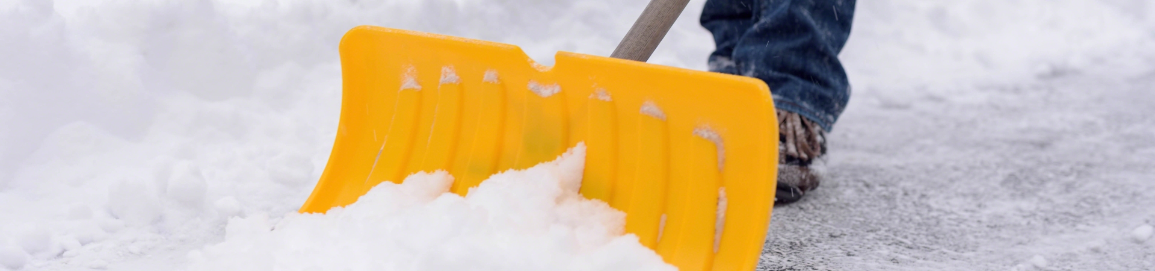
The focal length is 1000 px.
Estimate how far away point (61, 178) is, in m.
1.323
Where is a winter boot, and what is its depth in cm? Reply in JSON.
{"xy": [797, 155], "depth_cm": 144.1}
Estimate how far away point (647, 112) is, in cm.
107.3
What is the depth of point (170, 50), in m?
1.620
